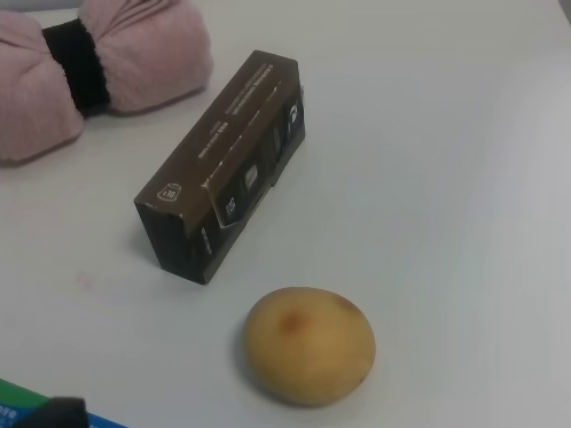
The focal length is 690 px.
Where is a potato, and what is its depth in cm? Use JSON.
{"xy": [311, 344], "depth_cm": 36.1}
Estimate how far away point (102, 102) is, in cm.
51.7
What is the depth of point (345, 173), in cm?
50.4
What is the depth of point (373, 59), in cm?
58.0
